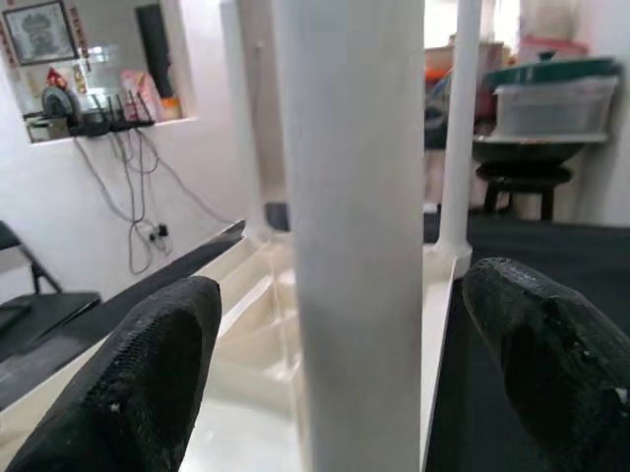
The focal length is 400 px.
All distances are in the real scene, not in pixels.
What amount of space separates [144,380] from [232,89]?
1.955 feet

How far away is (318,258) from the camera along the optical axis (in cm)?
8.3

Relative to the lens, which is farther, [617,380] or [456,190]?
[456,190]

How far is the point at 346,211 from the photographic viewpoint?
0.078m

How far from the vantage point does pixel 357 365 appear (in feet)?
0.294

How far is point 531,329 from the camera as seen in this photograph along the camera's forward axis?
7.4cm

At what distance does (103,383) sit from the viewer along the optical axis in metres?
0.061

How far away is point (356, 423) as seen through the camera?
0.309 feet

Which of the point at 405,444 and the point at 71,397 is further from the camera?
the point at 405,444

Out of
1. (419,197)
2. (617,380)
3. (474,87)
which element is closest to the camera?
(617,380)

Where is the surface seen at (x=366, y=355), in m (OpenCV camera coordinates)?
(0.011, 0.028, 0.088)

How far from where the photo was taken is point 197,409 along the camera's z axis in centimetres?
8.5

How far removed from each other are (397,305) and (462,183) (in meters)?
0.483

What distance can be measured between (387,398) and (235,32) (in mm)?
585

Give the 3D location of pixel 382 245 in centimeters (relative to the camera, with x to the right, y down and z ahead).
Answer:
(1.4, 0.3, 8.1)

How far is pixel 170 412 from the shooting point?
0.072 meters

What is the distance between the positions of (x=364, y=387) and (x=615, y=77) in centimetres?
119.3

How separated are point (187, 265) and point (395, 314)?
0.597 metres

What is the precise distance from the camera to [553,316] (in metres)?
0.070

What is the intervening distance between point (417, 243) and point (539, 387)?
34mm

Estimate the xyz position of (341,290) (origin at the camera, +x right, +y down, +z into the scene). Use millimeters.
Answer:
(5, 13, 84)

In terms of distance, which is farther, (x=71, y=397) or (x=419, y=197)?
(x=419, y=197)

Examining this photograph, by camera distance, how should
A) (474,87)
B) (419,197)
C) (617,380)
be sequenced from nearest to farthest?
(617,380), (419,197), (474,87)
